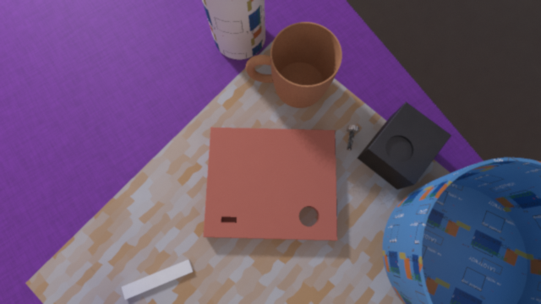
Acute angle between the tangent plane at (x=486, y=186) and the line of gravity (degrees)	5
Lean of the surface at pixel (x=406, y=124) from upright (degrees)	90
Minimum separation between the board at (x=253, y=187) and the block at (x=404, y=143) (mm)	28
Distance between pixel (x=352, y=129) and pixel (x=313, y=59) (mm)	100
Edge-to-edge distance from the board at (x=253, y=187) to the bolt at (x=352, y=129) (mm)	14
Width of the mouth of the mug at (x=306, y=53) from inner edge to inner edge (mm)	70
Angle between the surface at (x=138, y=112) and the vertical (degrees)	90
